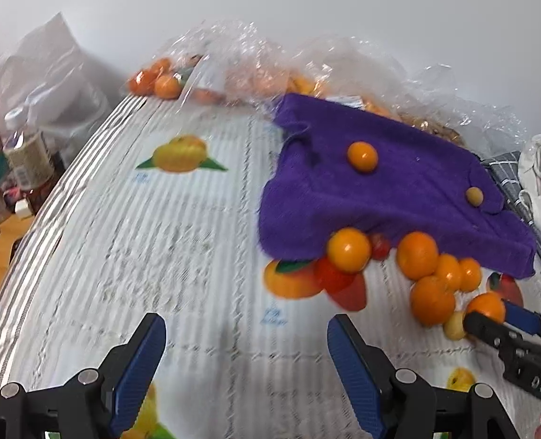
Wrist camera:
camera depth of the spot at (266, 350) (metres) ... 0.167
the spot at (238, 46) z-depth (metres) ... 0.346
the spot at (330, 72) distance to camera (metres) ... 0.386
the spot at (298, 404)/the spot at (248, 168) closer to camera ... spot at (298, 404)
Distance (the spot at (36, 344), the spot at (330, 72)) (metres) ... 0.460
